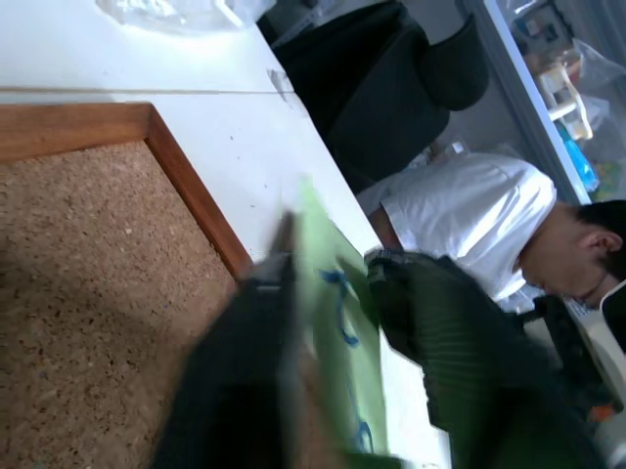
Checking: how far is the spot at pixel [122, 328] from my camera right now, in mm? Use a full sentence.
Looking through the camera, the spot at pixel [122, 328] is about 127mm away.

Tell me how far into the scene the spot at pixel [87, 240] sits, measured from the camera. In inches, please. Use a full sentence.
The spot at pixel [87, 240] has a depth from the camera of 5.1in.

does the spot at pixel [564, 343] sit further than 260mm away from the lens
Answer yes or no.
No.

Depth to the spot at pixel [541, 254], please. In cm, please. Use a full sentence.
Seen from the camera, the spot at pixel [541, 254] lies at a depth of 84.1cm.

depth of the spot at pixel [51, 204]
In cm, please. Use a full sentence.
The spot at pixel [51, 204] lies at roughly 12.4cm from the camera.

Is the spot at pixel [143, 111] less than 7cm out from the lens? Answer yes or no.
No.

